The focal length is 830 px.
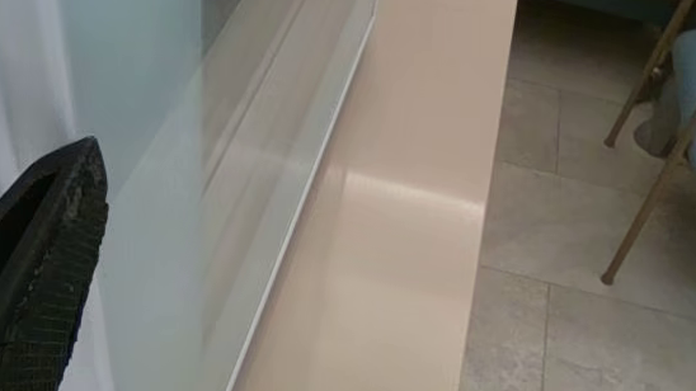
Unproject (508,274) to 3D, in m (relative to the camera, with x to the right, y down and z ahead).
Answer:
(0.321, 0.158, 1.657)

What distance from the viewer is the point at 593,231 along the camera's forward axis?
1788 millimetres

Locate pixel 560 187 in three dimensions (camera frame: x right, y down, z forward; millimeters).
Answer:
(480, -20, 1870)

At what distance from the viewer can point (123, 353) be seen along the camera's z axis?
167mm

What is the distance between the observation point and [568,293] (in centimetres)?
164.7

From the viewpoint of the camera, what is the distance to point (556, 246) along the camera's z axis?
1.732 meters

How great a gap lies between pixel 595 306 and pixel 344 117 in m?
1.270

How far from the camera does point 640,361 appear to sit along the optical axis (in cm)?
156.3

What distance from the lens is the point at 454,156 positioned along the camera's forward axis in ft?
1.590

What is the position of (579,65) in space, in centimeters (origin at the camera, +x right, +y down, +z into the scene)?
(61.9, -35.0, 221.5)

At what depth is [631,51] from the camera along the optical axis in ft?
7.559

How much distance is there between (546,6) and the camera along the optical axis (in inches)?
94.24

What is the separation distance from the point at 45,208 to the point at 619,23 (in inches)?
98.07

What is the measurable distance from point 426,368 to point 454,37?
28.0cm

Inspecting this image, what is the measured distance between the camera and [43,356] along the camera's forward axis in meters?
0.100

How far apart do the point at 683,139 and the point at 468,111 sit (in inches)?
40.79
